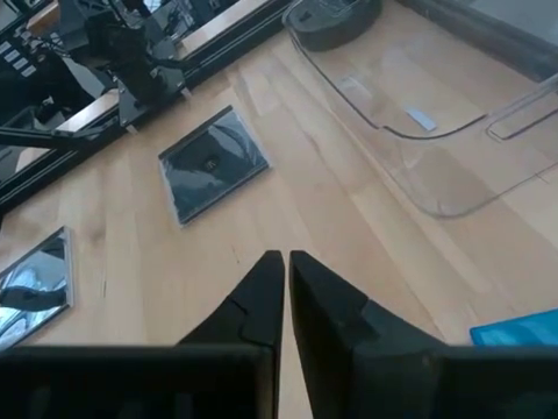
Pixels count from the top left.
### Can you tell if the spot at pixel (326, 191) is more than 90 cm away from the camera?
Nope.

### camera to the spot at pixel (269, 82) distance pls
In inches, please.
20.6 in.

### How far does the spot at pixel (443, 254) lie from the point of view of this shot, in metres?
0.293 m.

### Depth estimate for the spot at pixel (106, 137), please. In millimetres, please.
615 mm.

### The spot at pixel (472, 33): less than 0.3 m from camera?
Nope.

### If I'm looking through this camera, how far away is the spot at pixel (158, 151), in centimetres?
54.0 cm.

